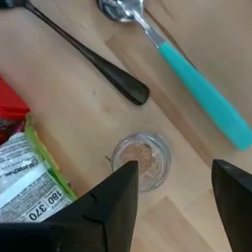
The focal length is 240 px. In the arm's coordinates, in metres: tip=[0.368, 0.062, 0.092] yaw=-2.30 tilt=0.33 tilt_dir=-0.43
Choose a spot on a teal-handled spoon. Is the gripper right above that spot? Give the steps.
Teal-handled spoon: pixel (207, 97)
Spot straight below the gripper: (181, 149)
Offset right in the picture ≈ 0.021 m
Offset up in the picture ≈ 0.043 m
Picture right, in the arm's axes = (cos(yaw), sin(yaw)) = (cos(-2.30), sin(-2.30)) = (-0.666, -0.746)
Picture up, in the arm's axes = (-sin(yaw), cos(yaw)) = (0.746, -0.666)
Move = offset right × picture right + offset up × picture up = 0.021 × (-0.666, -0.746) + 0.043 × (0.746, -0.666) = (0.018, -0.044) m
Target = tip + move = (0.368, 0.062) + (0.018, -0.044) = (0.386, 0.018) m
Distance to move = √(0.018² + (-0.044)²) = 0.048 m
Lined up (within 0.02 m)? 0.048 ≥ 0.02, so no
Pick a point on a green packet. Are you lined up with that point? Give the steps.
Green packet: pixel (10, 189)
Spot straight below the gripper: (181, 149)
Offset right in the picture ≈ -0.122 m
Offset up in the picture ≈ -0.026 m
Picture right, in the arm's axes = (cos(yaw), sin(yaw)) = (cos(-2.30), sin(-2.30)) = (-0.666, -0.746)
Picture up, in the arm's axes = (-sin(yaw), cos(yaw)) = (0.746, -0.666)
Move = offset right × picture right + offset up × picture up = -0.122 × (-0.666, -0.746) + (-0.026) × (0.746, -0.666) = (0.062, 0.108) m
Target = tip + move = (0.368, 0.062) + (0.062, 0.108) = (0.430, 0.170) m
Distance to move = √(0.062² + 0.108²) = 0.125 m
Lined up (within 0.02 m)? 0.125 ≥ 0.02, so no
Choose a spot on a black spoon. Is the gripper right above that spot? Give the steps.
Black spoon: pixel (90, 57)
Spot straight below the gripper: (181, 149)
Offset right in the picture ≈ -0.077 m
Offset up in the picture ≈ 0.079 m
Picture right, in the arm's axes = (cos(yaw), sin(yaw)) = (cos(-2.30), sin(-2.30)) = (-0.666, -0.746)
Picture up, in the arm's axes = (-sin(yaw), cos(yaw)) = (0.746, -0.666)
Move = offset right × picture right + offset up × picture up = -0.077 × (-0.666, -0.746) + 0.079 × (0.746, -0.666) = (0.110, 0.005) m
Target = tip + move = (0.368, 0.062) + (0.110, 0.005) = (0.478, 0.067) m
Distance to move = √(0.110² + 0.005²) = 0.110 m
Lined up (within 0.02 m)? 0.110 ≥ 0.02, so no
